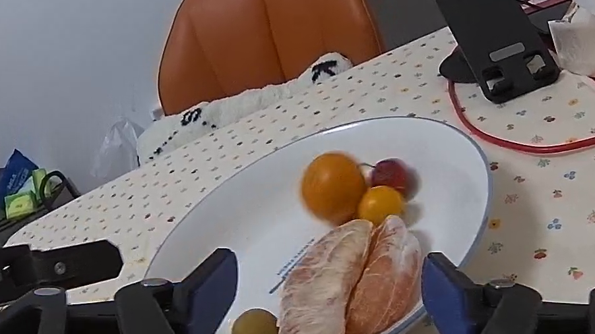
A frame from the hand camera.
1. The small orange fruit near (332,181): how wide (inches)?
1.5 in
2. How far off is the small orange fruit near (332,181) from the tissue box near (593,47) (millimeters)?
205 mm
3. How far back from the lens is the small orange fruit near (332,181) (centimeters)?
28.8 cm
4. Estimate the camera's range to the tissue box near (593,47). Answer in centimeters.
30.6 cm
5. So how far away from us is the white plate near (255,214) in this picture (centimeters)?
33.2 cm
